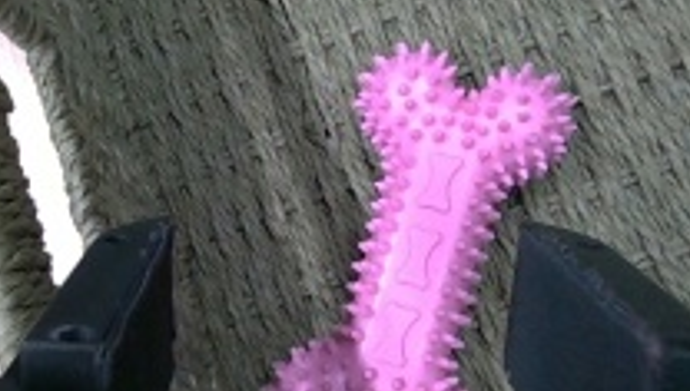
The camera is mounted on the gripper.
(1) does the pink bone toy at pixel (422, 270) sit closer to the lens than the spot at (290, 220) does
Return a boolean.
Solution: true
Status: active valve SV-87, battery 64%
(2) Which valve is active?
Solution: SV-87
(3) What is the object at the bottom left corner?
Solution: It is a black gripper finger.
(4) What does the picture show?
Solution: A pink spiked bone-shaped toy lies on a grey-brown woven surface between two black gripper fingers.
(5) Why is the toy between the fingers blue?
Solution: It isn't blue; it's pink.
